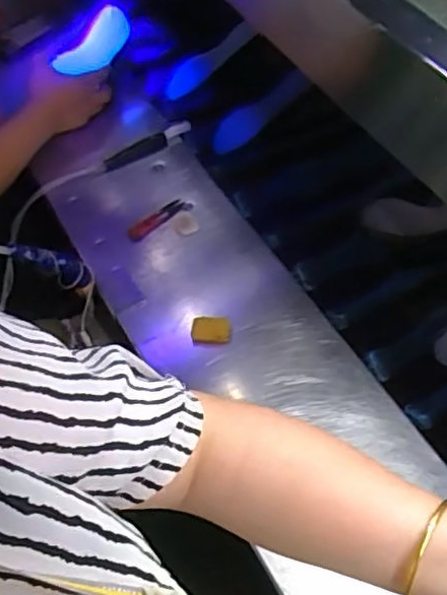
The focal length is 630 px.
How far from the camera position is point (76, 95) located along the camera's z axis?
3.831 feet

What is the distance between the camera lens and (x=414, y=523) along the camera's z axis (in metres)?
0.309

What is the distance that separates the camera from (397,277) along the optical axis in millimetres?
945

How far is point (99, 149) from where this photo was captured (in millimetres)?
1154

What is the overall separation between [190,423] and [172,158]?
2.777 feet

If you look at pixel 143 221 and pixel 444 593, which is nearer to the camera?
pixel 444 593

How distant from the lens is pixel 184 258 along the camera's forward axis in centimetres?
97.2

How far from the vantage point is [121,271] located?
0.952m

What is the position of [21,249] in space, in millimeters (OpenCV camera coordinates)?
(-240, -52, 835)

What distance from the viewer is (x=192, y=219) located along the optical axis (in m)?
1.013

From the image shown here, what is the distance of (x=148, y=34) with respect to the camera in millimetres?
1453

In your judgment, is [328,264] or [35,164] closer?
[328,264]

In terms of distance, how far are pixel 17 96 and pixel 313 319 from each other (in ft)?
2.130

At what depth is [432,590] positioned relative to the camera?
30.2 cm

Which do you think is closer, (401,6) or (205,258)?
(401,6)

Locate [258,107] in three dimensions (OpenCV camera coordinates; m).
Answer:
(0.074, -0.341, 1.201)

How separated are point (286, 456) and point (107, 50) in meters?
1.060

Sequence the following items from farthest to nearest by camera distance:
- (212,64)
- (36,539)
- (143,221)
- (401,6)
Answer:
(212,64) > (143,221) > (401,6) > (36,539)

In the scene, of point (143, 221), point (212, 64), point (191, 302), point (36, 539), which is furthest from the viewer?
point (212, 64)

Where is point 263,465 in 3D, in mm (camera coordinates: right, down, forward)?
(23, 92, 333)

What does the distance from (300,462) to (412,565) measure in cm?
8.0

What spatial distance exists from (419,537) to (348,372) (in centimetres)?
48.7

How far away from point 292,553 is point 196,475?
0.232 ft
